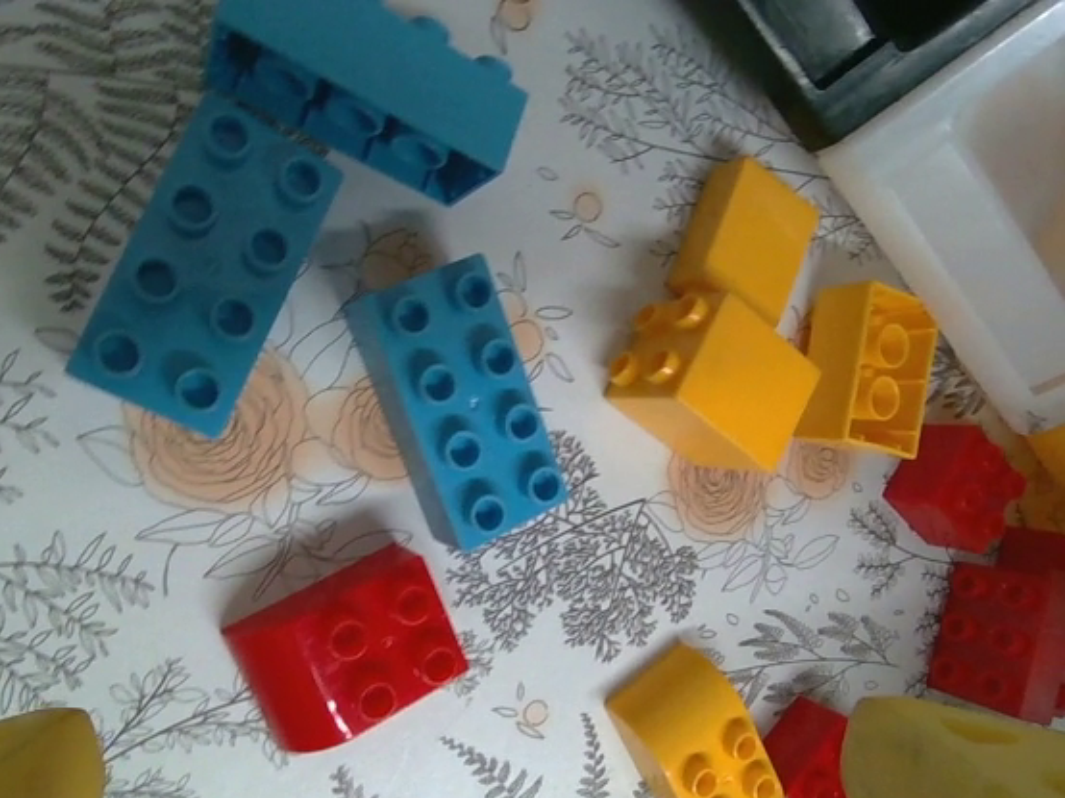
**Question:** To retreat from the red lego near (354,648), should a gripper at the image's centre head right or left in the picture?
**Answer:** right

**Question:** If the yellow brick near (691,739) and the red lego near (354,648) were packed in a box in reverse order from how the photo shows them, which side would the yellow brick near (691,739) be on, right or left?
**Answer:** left

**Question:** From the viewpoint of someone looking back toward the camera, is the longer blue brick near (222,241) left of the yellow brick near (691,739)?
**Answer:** no

